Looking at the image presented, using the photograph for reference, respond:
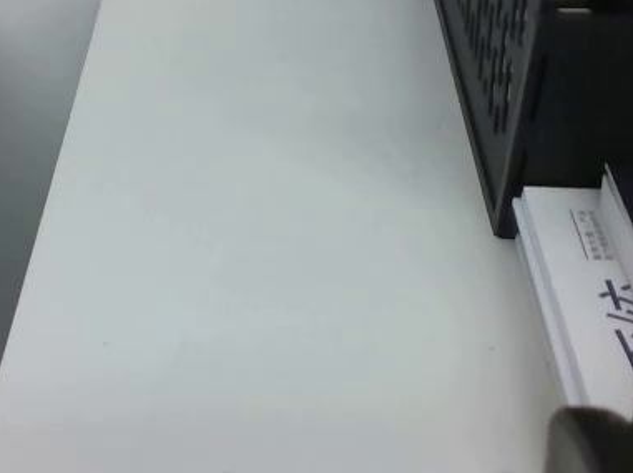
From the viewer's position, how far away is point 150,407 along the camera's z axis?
1.072 ft

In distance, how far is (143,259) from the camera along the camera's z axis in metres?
0.384

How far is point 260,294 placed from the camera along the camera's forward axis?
370mm

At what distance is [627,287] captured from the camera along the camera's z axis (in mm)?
340

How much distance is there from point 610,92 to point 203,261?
158 millimetres

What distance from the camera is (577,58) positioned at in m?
0.346

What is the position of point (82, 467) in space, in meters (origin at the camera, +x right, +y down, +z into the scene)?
(-0.072, 0.072, 0.308)

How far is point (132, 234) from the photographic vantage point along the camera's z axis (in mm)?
395

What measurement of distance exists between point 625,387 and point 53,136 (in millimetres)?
488

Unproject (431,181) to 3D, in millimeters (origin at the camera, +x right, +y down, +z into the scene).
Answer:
(48, -23, 429)

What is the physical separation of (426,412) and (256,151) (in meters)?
0.159

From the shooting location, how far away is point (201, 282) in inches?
14.76

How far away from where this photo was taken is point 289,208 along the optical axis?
0.412m

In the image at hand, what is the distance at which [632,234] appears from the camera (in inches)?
13.41

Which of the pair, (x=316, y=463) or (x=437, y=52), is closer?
(x=316, y=463)

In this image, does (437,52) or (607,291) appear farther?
(437,52)

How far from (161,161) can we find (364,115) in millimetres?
98

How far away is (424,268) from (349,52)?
16.6 cm

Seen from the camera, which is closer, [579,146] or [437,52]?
[579,146]

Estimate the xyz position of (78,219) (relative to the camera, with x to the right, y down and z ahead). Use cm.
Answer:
(-9.7, -0.7, 40.2)

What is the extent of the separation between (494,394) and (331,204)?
11.3 centimetres
